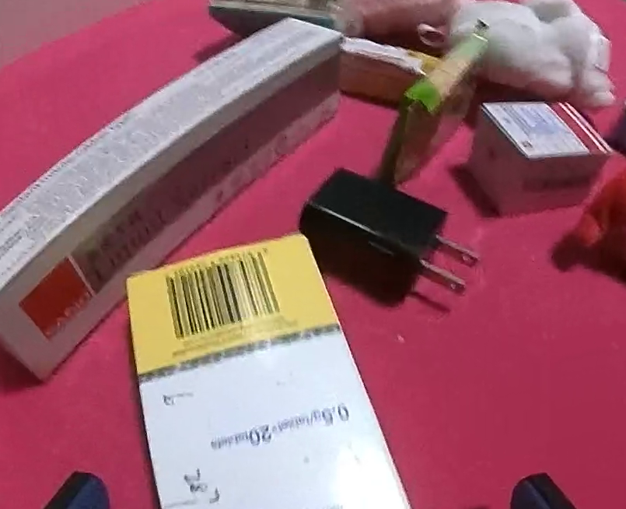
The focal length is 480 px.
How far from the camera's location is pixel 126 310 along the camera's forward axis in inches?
6.15

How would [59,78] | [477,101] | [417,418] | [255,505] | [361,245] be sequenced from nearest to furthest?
[255,505] < [417,418] < [361,245] < [477,101] < [59,78]

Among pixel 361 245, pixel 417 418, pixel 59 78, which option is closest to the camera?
pixel 417 418

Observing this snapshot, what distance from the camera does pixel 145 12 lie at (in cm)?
31.9

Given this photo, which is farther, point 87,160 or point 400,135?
point 400,135

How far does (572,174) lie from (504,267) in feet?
0.17

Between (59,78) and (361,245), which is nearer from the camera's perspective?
(361,245)

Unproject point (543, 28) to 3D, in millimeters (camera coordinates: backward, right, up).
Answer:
(-215, 121, 126)

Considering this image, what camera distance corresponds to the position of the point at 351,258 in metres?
0.16

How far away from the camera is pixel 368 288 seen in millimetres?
163

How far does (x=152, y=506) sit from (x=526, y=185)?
17.3 cm

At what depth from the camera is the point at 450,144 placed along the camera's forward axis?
0.702ft

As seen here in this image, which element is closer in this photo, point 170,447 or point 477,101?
point 170,447

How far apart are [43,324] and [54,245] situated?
0.085 feet

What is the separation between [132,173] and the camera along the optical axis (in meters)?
0.14

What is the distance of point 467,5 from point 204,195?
0.18m

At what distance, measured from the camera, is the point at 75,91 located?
0.820 ft

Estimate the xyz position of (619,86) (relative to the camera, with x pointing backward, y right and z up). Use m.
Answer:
(-0.273, 0.212, 0.128)

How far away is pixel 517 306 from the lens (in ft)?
0.52

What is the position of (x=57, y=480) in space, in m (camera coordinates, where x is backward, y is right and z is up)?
(-0.118, -0.079, -0.065)

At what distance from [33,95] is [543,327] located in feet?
0.99

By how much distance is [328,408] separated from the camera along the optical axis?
0.11 meters

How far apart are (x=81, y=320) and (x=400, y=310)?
0.11m
